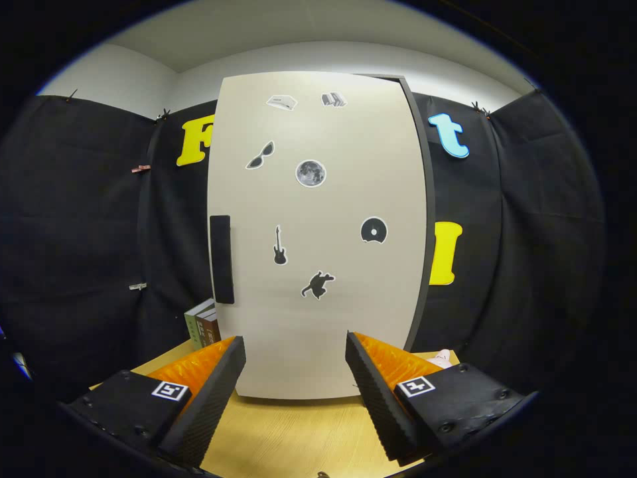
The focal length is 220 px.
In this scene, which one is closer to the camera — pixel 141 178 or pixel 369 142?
pixel 369 142

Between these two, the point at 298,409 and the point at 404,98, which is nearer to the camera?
the point at 404,98

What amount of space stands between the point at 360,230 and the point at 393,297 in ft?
0.419

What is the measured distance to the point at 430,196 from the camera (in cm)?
28.6

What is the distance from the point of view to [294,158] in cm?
29.0

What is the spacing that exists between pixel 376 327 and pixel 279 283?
0.175 metres

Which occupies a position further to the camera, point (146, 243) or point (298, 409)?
point (146, 243)

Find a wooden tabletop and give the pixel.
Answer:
[290,431]

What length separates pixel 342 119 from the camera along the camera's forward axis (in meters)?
0.286

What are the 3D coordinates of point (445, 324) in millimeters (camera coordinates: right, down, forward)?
(544, 394, 731)

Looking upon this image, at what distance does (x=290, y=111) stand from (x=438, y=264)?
73.5cm

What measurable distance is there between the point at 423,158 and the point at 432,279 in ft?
1.990

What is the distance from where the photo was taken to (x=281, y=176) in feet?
0.955

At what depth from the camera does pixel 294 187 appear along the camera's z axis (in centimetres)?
29.3

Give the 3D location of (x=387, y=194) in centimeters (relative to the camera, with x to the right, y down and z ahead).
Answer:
(10.0, -7.3, 29.4)

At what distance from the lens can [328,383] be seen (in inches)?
13.03

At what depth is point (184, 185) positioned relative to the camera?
821 mm

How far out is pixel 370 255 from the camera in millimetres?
302
